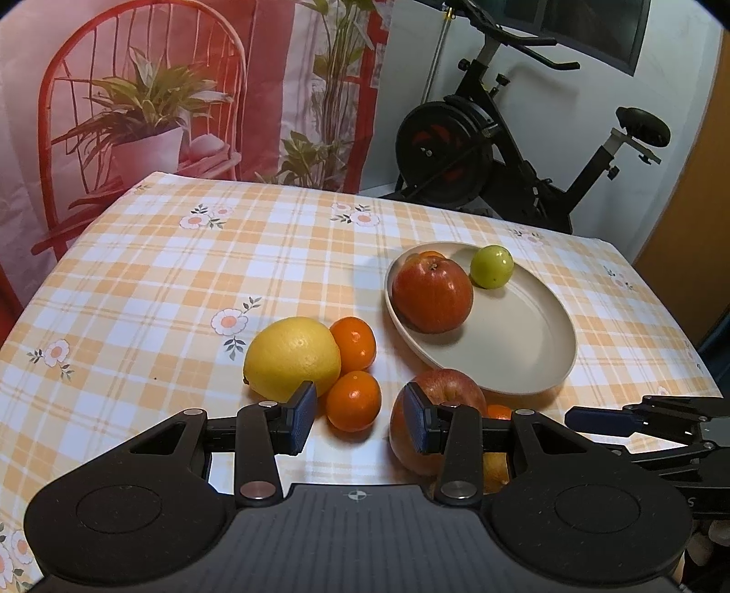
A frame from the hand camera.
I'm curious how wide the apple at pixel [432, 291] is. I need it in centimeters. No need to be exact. 7 cm
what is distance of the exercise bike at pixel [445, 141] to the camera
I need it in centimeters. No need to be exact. 125 cm
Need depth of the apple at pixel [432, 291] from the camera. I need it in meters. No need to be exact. 0.26 m
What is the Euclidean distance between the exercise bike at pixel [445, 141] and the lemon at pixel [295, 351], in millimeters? 1333 mm
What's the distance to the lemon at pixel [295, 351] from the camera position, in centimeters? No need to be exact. 20 cm
